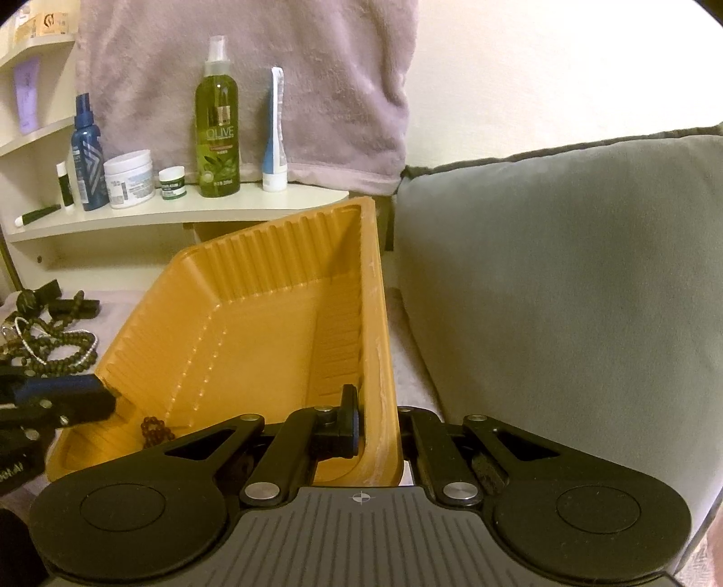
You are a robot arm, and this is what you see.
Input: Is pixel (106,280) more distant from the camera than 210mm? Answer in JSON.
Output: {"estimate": true}
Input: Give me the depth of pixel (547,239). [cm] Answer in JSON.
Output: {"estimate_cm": 18}
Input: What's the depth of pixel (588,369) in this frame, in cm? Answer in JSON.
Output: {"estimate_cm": 15}
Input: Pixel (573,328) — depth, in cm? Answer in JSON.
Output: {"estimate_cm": 16}
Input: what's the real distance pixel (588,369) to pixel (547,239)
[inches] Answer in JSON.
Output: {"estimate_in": 3}
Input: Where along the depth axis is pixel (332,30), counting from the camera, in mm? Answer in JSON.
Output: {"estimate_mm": 264}
